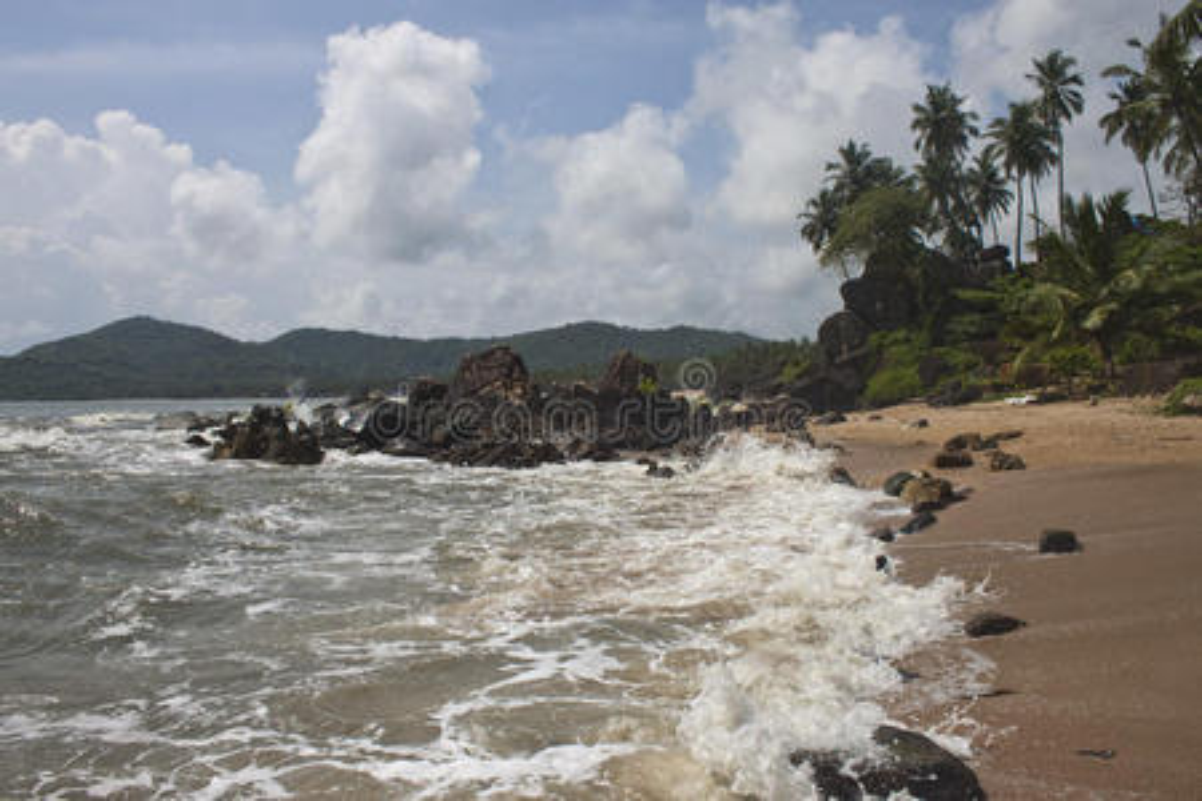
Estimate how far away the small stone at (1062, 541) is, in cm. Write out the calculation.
Opposite edges: (1037, 545), (1082, 545)
True size ~ 41.3 cm
Apparent size = 1082 - 1037 = 45 px
Focal length ~ 780 px
Depth = focal length * true size / apparent size = 780 * 41.3 / 45 = 715.9 cm
